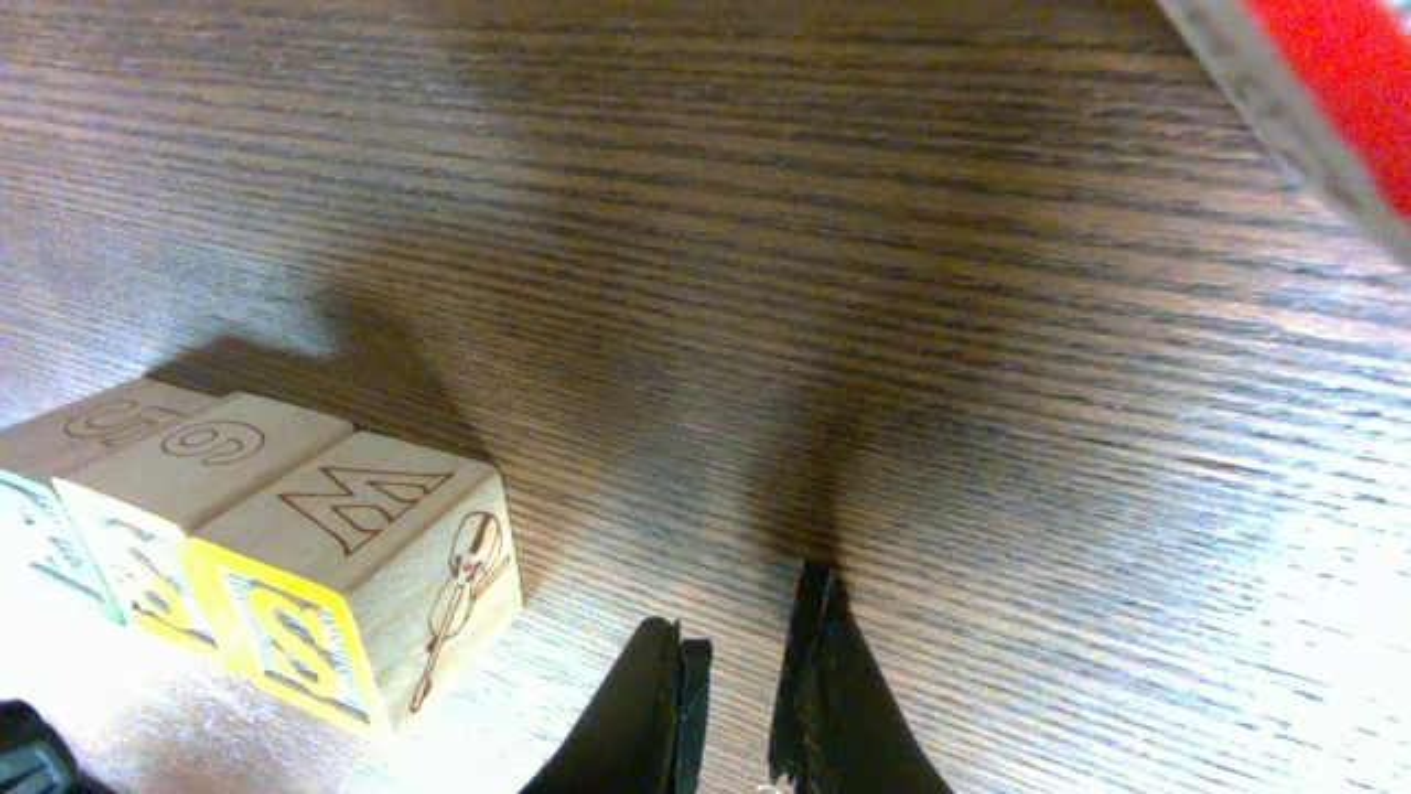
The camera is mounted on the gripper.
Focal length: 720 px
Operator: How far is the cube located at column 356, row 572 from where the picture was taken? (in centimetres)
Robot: 8.9
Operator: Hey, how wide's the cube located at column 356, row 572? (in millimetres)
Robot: 44
